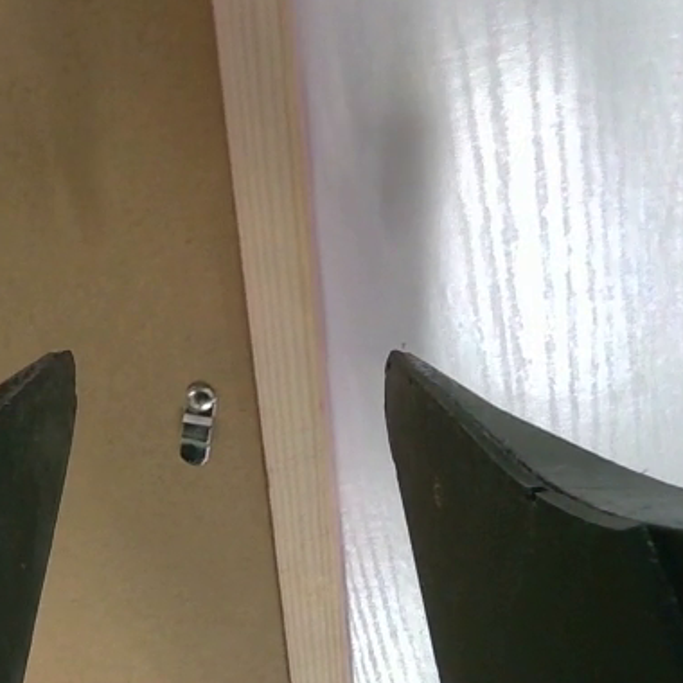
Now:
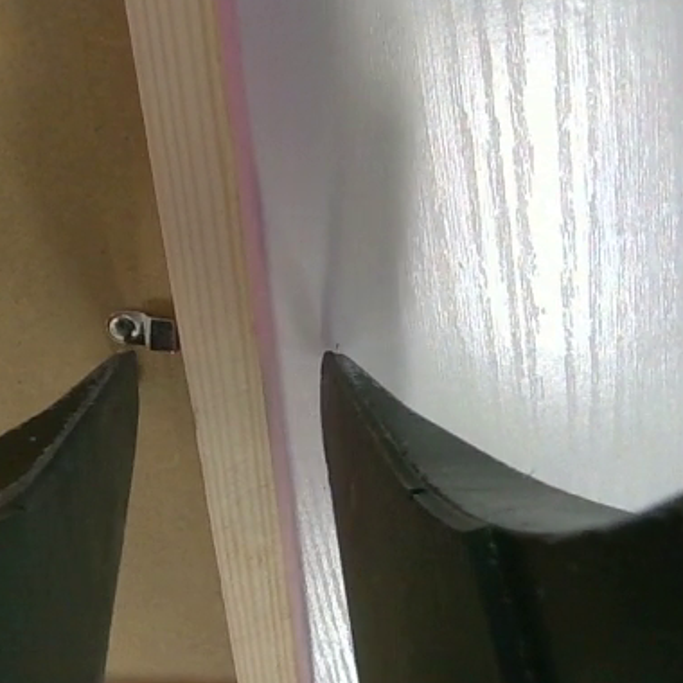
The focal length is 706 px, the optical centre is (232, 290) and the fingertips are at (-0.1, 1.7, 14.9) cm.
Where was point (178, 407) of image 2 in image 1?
[246, 465]
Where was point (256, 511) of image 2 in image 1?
[317, 554]
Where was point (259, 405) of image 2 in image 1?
[324, 465]
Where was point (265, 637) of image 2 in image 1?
[320, 663]
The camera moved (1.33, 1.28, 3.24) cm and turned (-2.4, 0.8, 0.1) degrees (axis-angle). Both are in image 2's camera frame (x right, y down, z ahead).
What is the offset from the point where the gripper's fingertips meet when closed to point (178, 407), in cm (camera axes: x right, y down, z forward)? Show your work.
In image 1: (246, 465)
Lens distortion: small
With the camera's turn undone = (246, 465) rotated by (2.4, -0.8, -0.1) degrees = (236, 434)
Parallax in x = 236 − 178 = 58 px
Pixels from centre = 236 − 232 = 4 px
Depth = (focal length × move right − pixels from centre × move ahead) / parallax = (706 × 1.33 − 4 × 3.24) / 58 = (938.98 − 12.96) / 58 = 926.02 / 58 = 16.0 cm
Right of the camera = (x − centre x) × depth / focal length = (178 − 232) × 16.0 / 706 = -1.2 cm
Down from the camera = (y − centre y) × depth / focal length = (407 − 290) × 16.0 / 706 = 2.7 cm
Offset = (right, down, depth) − fingertips = (-1.2, 2.7, 16.0) − (-0.1, 1.7, 14.9) = (-1.1, 1.0, 1.1) cm
If I closed now, would that point be between the fingertips? maybe
